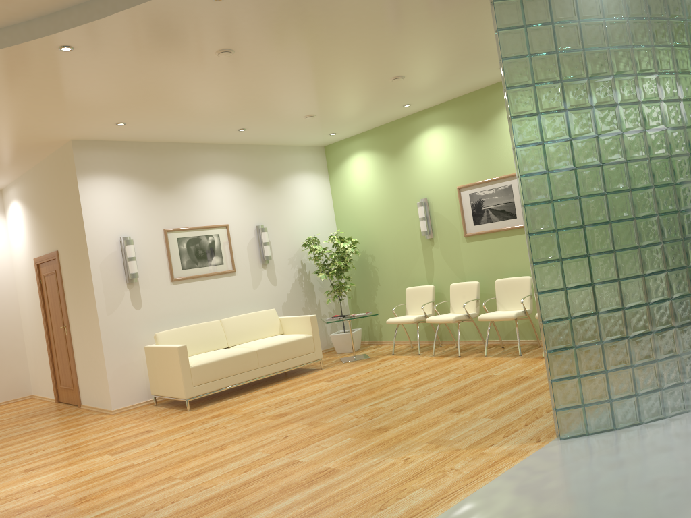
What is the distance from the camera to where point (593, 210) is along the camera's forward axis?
4078 mm

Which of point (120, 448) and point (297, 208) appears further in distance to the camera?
point (297, 208)

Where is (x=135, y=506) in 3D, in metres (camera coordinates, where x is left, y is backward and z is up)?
(1.40, -4.00, -1.66)

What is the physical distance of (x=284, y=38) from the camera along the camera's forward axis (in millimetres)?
5069

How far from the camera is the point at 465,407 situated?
5.17 metres

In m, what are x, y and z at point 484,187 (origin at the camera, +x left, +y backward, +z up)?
(-1.83, -7.88, 0.95)

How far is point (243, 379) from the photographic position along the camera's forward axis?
7268 mm

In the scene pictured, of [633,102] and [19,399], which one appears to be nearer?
[633,102]

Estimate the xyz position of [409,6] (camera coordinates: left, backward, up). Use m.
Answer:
(-0.51, -4.79, 2.02)

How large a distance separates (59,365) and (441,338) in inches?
215

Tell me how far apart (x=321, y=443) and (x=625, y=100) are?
3.40 m

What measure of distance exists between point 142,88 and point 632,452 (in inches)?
201

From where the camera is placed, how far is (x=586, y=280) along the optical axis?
4.06 metres

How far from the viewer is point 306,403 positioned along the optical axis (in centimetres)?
623

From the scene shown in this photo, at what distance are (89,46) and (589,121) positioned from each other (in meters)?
3.75

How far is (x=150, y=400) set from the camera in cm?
751

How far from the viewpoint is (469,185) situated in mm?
8021

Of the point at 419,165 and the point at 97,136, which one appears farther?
the point at 419,165

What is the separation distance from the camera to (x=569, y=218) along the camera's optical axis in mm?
4055

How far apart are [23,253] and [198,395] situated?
165 inches

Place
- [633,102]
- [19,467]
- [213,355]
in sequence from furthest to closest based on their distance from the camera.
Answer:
[213,355], [19,467], [633,102]

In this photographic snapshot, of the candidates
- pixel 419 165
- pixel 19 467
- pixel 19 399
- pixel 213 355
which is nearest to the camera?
pixel 19 467

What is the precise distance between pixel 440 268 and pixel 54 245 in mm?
5290
